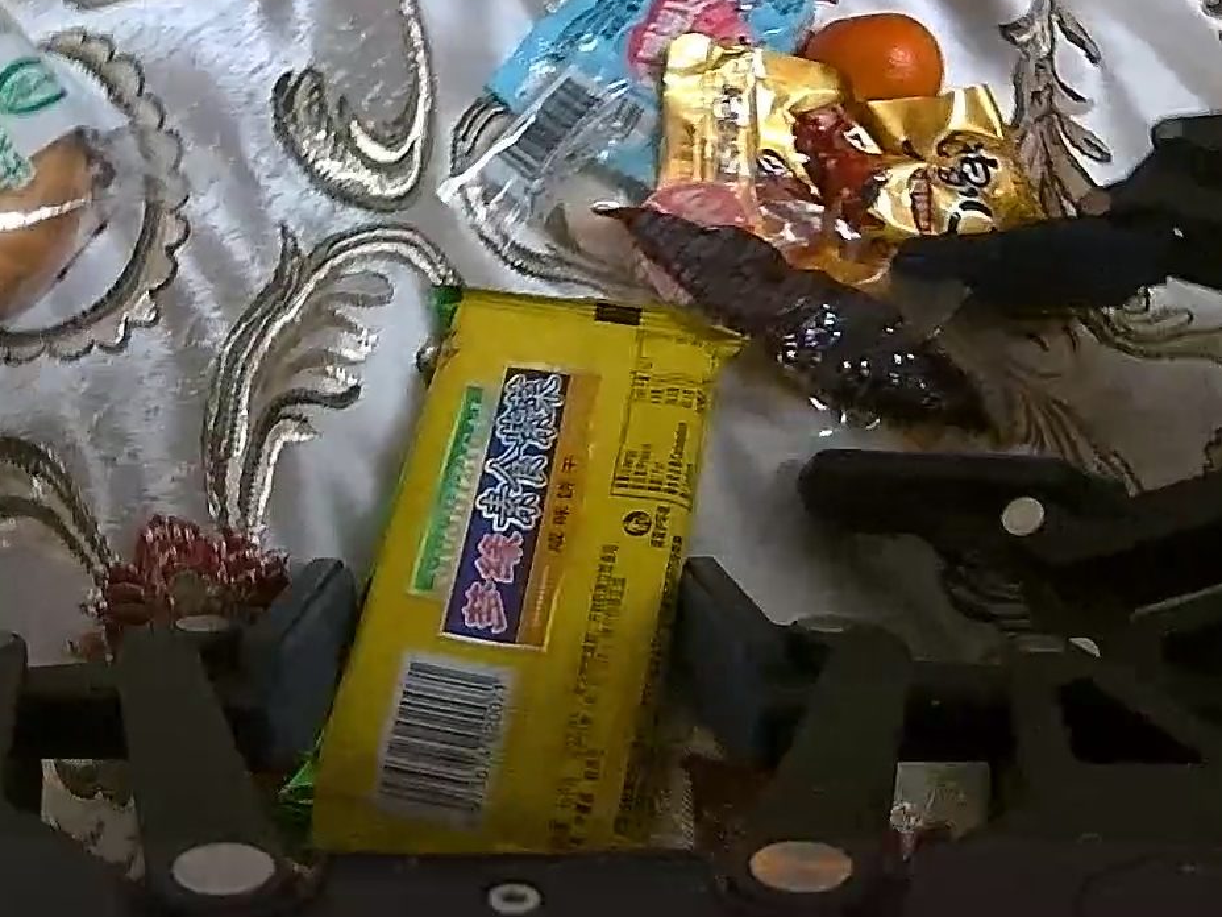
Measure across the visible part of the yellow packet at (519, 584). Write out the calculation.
True size ≈ 4.4 cm
Opposite edges: (380, 554), (665, 616)
Apparent size = √((665 − 380)² + (616 − 554)²) = 292 px
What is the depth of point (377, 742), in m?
0.130
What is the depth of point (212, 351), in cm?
16.7
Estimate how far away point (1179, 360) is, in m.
0.191
